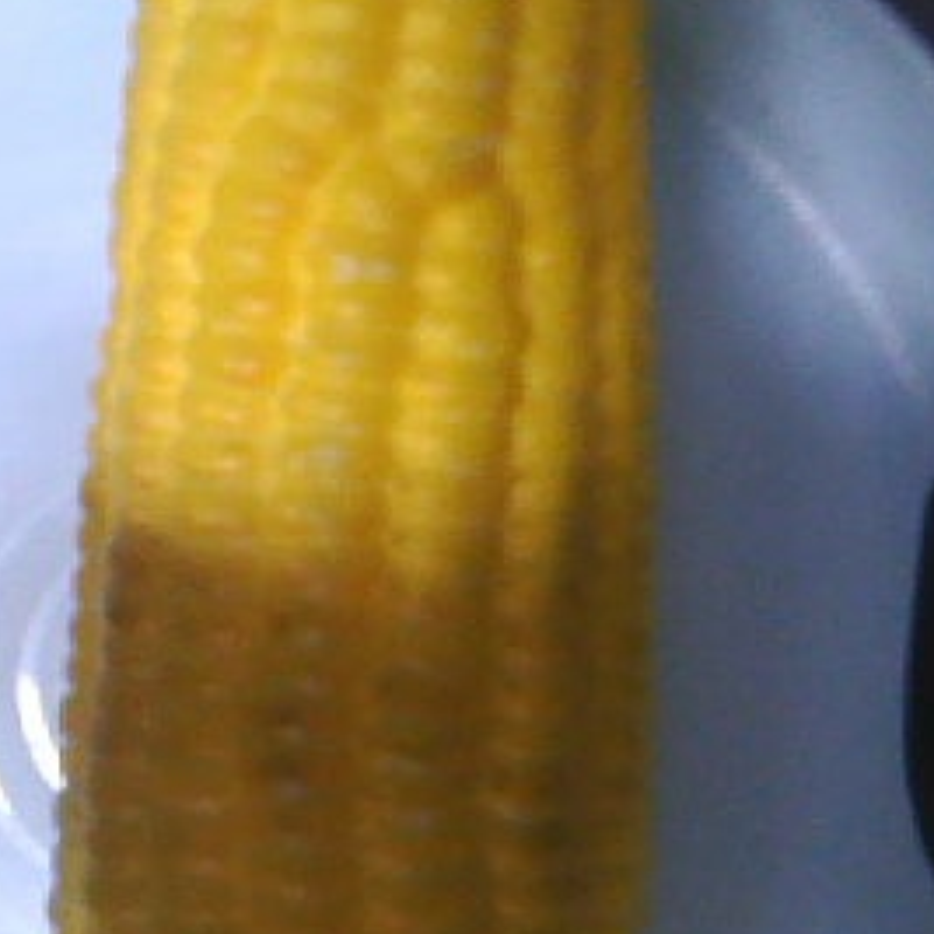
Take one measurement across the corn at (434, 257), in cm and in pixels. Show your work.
Actual span: about 4.1 cm
Edge pixels: (116, 253), (644, 260)
Apparent span = sqrt((644 - 116)^2 + (260 - 253)^2) = 528 px
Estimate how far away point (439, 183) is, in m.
0.123
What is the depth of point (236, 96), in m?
0.127
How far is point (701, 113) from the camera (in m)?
0.166
